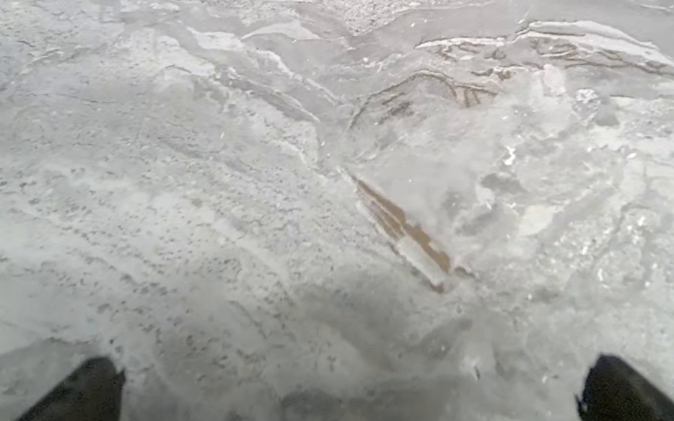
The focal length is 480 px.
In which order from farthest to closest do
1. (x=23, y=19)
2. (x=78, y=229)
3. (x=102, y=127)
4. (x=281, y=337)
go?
1. (x=23, y=19)
2. (x=102, y=127)
3. (x=78, y=229)
4. (x=281, y=337)

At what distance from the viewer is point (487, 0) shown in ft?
0.771

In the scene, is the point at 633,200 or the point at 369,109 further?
the point at 369,109

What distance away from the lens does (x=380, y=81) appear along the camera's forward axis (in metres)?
0.212

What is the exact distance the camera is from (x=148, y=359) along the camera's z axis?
6.44 inches

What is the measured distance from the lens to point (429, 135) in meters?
0.197

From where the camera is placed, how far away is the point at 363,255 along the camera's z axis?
175 mm

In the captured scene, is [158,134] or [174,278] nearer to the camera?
[174,278]

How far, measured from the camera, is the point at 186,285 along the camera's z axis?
174 millimetres

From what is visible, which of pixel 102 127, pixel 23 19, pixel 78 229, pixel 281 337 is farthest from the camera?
pixel 23 19

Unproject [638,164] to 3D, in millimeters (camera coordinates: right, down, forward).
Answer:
(118, -17, 185)

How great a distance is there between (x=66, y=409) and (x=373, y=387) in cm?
8.8

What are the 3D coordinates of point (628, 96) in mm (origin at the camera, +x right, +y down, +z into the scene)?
(127, -46, 200)

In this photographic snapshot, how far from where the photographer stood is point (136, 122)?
209 millimetres

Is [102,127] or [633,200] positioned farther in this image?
[102,127]

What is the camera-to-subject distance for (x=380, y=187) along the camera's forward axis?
0.187 m

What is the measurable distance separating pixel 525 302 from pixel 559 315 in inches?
0.42

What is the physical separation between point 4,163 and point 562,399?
0.717 feet

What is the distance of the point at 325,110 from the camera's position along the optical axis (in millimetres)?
206

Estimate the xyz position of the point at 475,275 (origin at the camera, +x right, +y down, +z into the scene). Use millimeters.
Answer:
(47, 19, 169)

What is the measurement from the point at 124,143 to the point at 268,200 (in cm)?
6.9

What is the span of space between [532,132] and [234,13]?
6.14 inches
